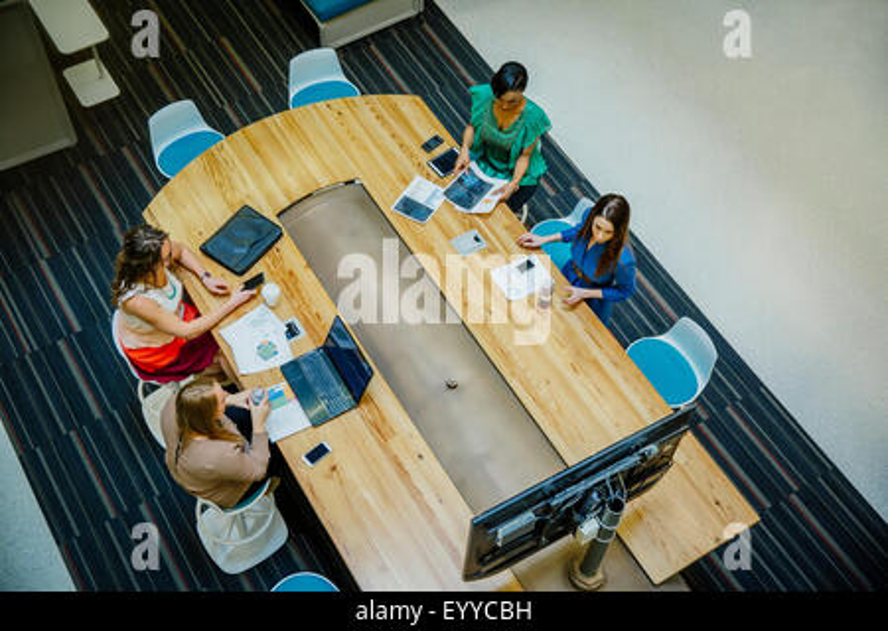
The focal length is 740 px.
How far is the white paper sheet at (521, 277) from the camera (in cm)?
408.6
